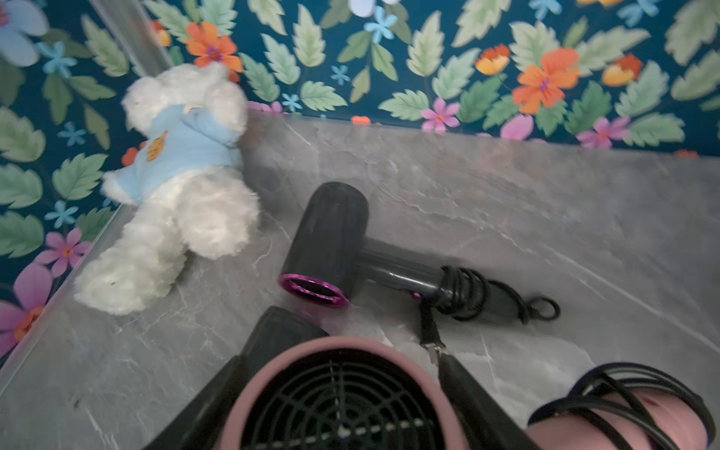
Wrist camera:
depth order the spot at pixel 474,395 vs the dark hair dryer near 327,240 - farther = The dark hair dryer near 327,240.
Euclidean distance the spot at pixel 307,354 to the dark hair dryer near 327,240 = 6.5 in.
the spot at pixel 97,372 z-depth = 9.9 in.
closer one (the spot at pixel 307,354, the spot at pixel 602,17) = The spot at pixel 307,354.
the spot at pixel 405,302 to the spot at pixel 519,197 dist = 8.7 in.
